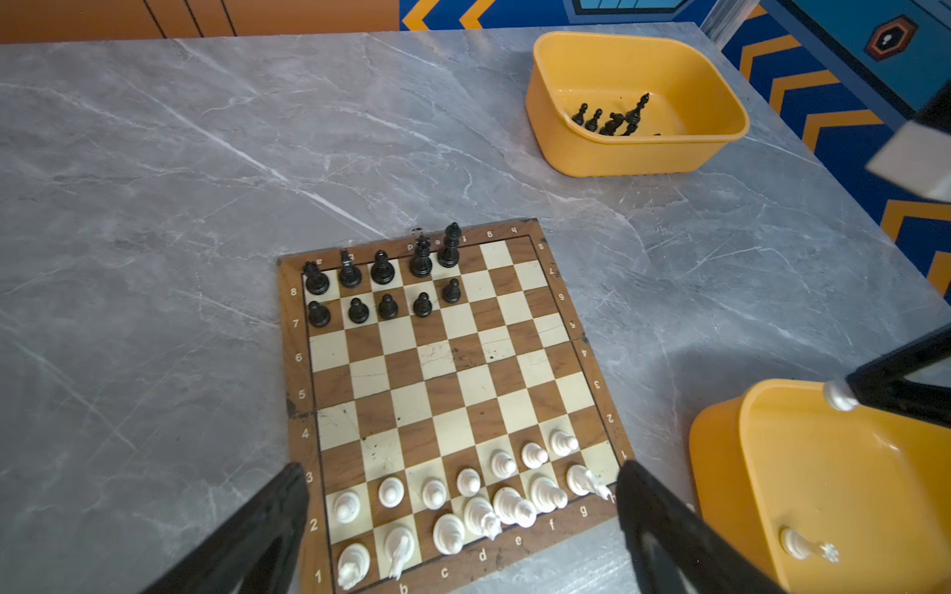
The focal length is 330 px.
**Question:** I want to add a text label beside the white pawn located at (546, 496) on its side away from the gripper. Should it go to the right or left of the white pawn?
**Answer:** right

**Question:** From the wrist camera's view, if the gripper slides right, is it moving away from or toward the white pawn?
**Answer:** toward

